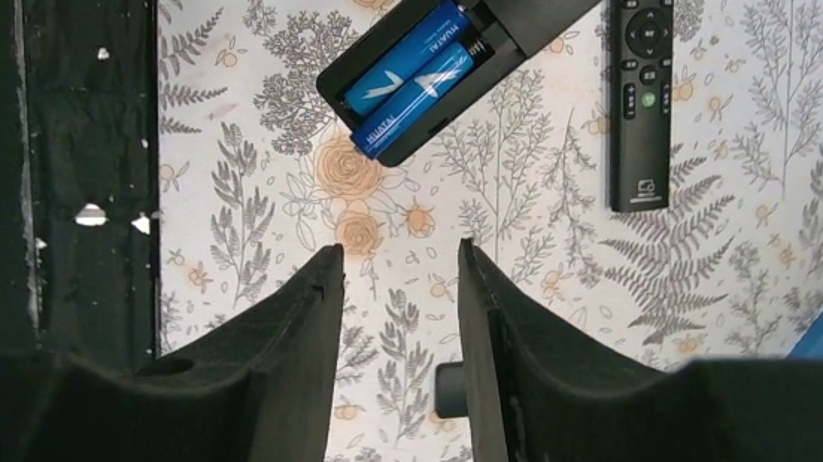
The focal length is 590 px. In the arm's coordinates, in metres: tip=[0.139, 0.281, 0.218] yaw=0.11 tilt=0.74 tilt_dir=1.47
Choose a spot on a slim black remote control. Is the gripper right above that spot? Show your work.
Slim black remote control: pixel (641, 17)
Spot straight below the gripper: (339, 161)
Offset right in the picture ~ 0.180 m
Offset up in the picture ~ 0.086 m
Picture right, in the arm's axes = (cos(yaw), sin(yaw)) = (cos(0.11), sin(0.11)) = (0.994, 0.110)
Picture up, in the arm's axes = (-sin(yaw), cos(yaw)) = (-0.110, 0.994)
Move = offset right * picture right + offset up * picture up = 0.180 * (0.994, 0.110) + 0.086 * (-0.110, 0.994) = (0.169, 0.105) m
Goal = tip + move = (0.139, 0.281) + (0.169, 0.105) = (0.308, 0.386) m
Distance to move = sqrt(0.169**2 + 0.105**2) = 0.199 m
Lined up (within 0.02 m)? 0.199 >= 0.02, so no
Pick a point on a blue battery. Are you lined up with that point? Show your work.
Blue battery: pixel (446, 21)
Spot straight below the gripper: (339, 161)
Offset right in the picture ~ 0.017 m
Offset up in the picture ~ 0.062 m
Picture right, in the arm's axes = (cos(yaw), sin(yaw)) = (cos(0.11), sin(0.11)) = (0.994, 0.110)
Picture up, in the arm's axes = (-sin(yaw), cos(yaw)) = (-0.110, 0.994)
Move = offset right * picture right + offset up * picture up = 0.017 * (0.994, 0.110) + 0.062 * (-0.110, 0.994) = (0.010, 0.063) m
Goal = tip + move = (0.139, 0.281) + (0.010, 0.063) = (0.149, 0.344) m
Distance to move = sqrt(0.010**2 + 0.063**2) = 0.064 m
Lined up (within 0.02 m)? 0.064 >= 0.02, so no
